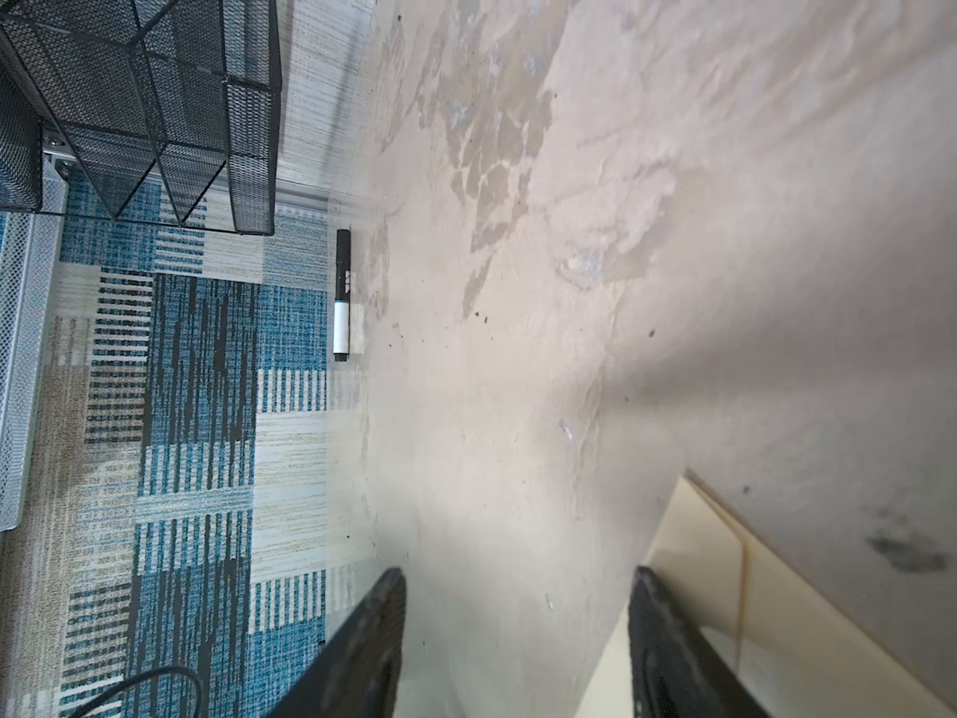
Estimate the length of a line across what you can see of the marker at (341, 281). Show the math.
Physical size ≈ 14.7 cm
Endpoints: (339, 361), (343, 229)
Size in pixels = √((343 − 339)² + (361 − 229)²) = 132 px
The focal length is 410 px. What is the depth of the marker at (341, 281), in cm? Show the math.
Distance = focal length × physical size / size in pixels = 410 × 14.7 / 132 = 45.7 cm
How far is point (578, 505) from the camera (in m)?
0.122
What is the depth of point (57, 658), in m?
0.544
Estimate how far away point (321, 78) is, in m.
0.531
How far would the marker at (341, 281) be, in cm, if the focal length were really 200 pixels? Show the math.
Distance = focal length × physical size / size in pixels = 200 × 14.7 / 132 = 22.3 cm
